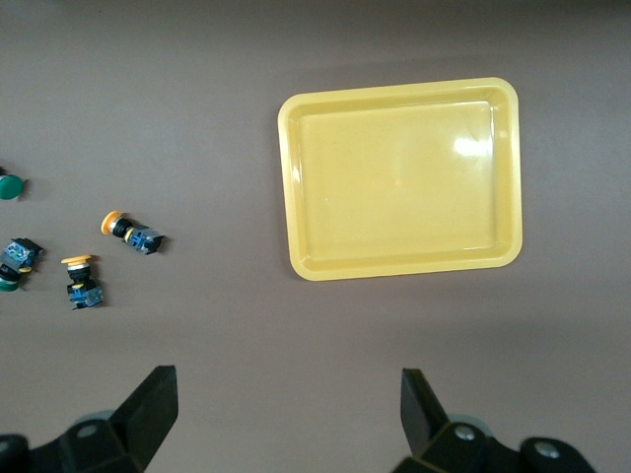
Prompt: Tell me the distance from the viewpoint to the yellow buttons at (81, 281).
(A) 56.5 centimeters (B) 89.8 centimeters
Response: (A) 56.5 centimeters

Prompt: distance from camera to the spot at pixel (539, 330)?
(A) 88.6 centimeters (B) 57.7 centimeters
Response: (B) 57.7 centimeters

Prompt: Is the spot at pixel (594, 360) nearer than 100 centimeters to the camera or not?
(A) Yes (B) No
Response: (A) Yes

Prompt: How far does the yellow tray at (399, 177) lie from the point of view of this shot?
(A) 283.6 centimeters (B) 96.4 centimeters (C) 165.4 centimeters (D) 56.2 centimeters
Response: (D) 56.2 centimeters

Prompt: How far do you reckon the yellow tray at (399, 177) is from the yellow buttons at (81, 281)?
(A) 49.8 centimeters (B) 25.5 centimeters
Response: (A) 49.8 centimeters

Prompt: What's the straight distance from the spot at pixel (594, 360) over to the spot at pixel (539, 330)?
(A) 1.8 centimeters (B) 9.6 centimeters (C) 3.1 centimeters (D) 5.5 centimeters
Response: (B) 9.6 centimeters

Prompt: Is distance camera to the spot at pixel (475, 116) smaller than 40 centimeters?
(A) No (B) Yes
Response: (A) No

